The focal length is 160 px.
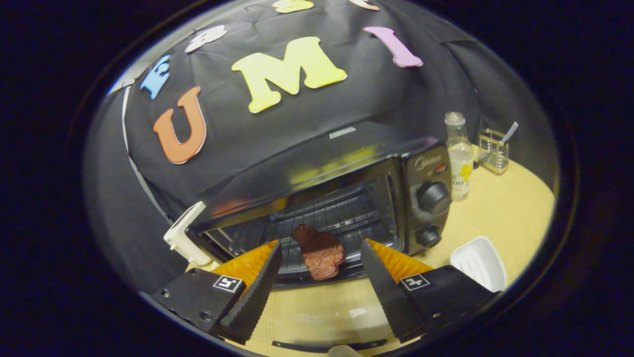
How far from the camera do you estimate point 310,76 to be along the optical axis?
1.384 feet

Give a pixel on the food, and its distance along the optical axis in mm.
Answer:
(318, 251), 238 mm

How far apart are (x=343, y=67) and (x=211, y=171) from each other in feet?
2.172

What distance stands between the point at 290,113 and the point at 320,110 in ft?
0.326

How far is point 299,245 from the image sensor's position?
26.8 cm

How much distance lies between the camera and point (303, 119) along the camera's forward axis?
0.482 metres

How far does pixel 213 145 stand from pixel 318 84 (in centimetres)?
45.1

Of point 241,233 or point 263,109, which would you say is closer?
point 241,233

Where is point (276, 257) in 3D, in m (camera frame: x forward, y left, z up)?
(0.125, 0.037, -0.077)

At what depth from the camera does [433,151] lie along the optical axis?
0.348 feet

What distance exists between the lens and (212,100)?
41.5cm

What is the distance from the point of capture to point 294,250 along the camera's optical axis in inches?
10.54

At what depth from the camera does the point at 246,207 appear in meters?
0.144

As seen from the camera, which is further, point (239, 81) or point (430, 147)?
point (239, 81)

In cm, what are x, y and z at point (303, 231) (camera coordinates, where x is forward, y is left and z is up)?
(28.2, 2.6, -10.3)

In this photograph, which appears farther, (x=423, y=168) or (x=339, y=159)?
(x=339, y=159)

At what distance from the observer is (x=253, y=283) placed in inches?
2.93

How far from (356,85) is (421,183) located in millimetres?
483
